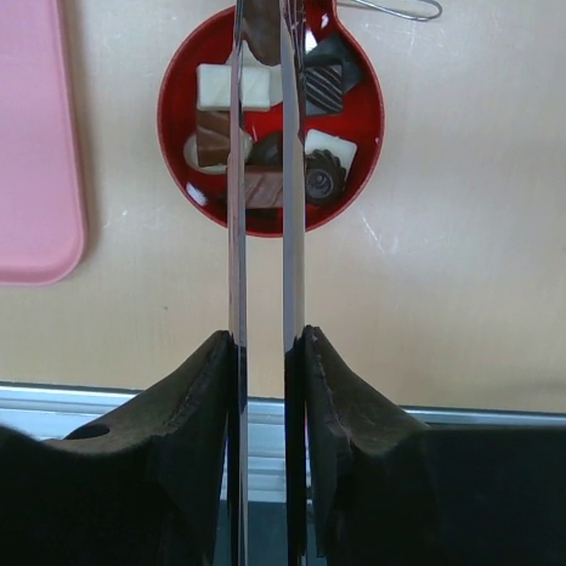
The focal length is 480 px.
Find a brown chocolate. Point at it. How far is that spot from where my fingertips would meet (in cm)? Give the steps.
Where the fingertips would meet: pixel (268, 340), depth ~ 14.9 cm
Brown chocolate: pixel (324, 174), depth ~ 24.0 cm
Forward = object depth - fingertip depth = 24.0 - 14.9 = 9.1 cm
Right of the fingertips ~ 2.5 cm
Down from the fingertips ~ -7.1 cm
Distance = sqrt(forward**2 + right**2 + down**2) = sqrt(9.1**2 + 2.5**2 + (-7.1)**2) = 11.8 cm
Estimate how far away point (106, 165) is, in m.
0.269
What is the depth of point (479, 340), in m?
0.316
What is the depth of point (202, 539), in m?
0.090
